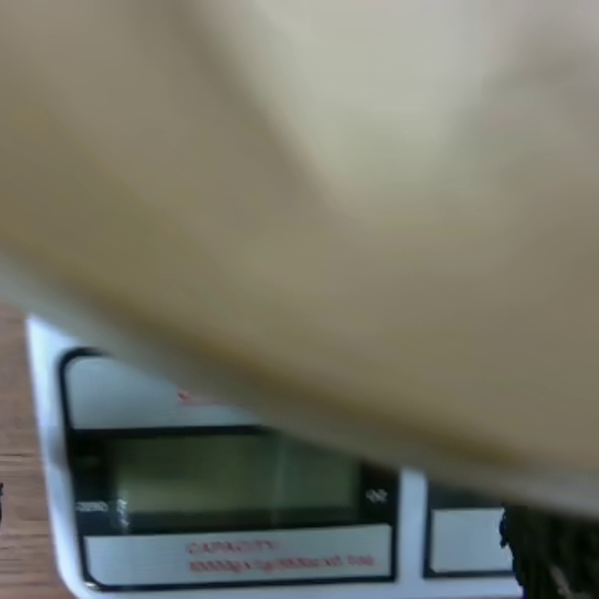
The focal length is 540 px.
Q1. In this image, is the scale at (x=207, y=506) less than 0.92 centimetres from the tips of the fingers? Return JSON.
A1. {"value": false}

